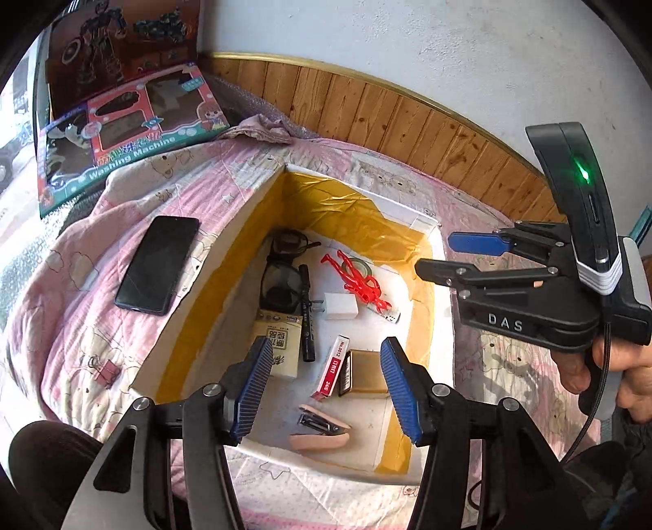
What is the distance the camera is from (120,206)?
308 millimetres

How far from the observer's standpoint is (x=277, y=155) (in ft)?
1.792

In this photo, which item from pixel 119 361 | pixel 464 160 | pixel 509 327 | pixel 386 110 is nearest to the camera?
pixel 509 327

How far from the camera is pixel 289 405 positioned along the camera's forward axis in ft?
0.799

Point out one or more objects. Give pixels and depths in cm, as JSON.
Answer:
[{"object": "phone", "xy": [157, 265], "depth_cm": 29.5}, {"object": "box", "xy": [255, 219], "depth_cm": 28.2}]

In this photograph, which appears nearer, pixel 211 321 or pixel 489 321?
pixel 489 321

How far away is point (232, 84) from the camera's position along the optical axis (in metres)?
0.534

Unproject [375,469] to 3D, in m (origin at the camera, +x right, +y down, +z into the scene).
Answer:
(0.055, 0.212, 0.212)

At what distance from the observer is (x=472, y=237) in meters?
0.186

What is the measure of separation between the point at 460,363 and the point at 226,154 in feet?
2.043

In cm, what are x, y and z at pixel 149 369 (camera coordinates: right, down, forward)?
(-12.3, 6.5, 13.3)

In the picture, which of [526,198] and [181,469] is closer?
[181,469]

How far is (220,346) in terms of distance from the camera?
26.1 cm

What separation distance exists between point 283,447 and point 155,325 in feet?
0.676

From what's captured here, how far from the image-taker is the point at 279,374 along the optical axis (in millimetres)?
240

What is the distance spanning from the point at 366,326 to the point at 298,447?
0.179 m

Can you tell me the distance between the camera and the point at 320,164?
1.843 feet

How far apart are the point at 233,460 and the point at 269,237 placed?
29.9 cm
